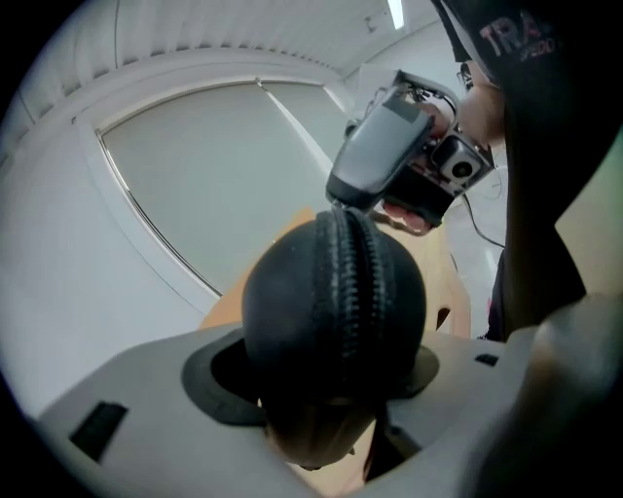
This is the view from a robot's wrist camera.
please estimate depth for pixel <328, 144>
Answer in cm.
172.4
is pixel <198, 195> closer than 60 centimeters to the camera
No
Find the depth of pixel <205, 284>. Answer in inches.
27.5
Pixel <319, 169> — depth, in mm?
1535
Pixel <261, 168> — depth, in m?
1.088
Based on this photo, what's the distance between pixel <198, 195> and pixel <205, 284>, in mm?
554
